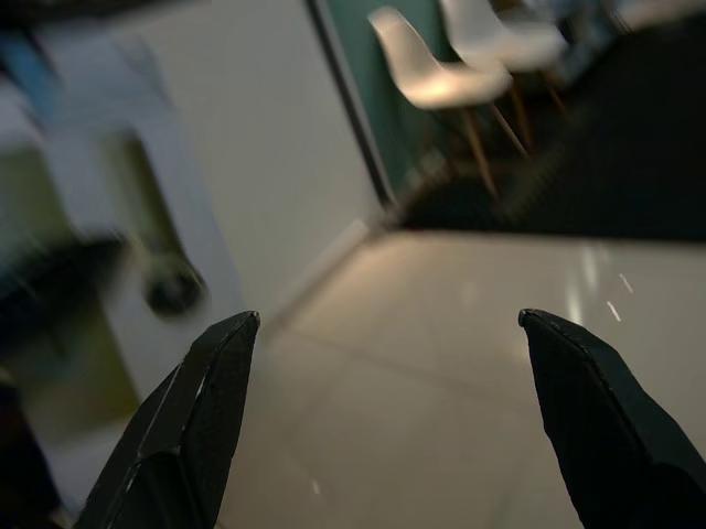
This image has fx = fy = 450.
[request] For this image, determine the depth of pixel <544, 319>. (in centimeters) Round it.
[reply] approx. 11cm
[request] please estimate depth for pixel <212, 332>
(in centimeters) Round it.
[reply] approx. 10cm
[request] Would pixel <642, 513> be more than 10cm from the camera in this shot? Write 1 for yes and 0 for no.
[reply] 0
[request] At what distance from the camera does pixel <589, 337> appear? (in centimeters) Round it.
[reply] approx. 9cm
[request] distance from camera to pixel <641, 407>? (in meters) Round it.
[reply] approx. 0.07m
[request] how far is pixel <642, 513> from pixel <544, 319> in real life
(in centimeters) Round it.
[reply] approx. 4cm
